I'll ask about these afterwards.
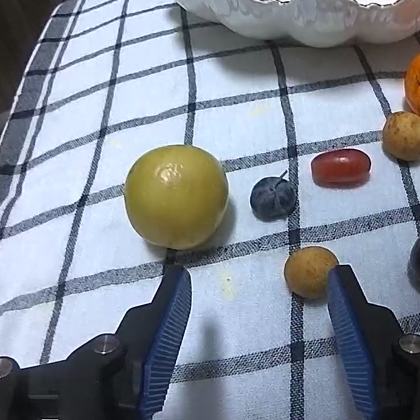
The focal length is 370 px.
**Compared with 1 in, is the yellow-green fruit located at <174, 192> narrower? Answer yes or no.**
No

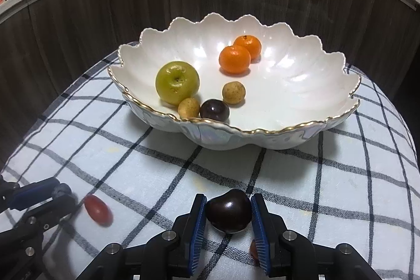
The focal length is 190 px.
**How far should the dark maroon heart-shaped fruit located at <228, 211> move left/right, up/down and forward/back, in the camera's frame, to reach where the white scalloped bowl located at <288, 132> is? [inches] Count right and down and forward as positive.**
[+1.4, -1.8, +0.2]

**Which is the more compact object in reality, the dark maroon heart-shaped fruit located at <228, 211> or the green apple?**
dark maroon heart-shaped fruit

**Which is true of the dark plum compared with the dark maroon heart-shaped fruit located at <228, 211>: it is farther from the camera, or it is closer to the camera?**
farther

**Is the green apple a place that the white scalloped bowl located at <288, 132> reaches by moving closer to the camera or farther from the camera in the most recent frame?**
farther

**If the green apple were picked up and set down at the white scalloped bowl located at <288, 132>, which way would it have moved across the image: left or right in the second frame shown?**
right

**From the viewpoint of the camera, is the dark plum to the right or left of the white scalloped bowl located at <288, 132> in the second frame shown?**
left

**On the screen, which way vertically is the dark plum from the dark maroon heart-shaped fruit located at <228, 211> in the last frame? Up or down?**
up

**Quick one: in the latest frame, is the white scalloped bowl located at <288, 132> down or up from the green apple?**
down

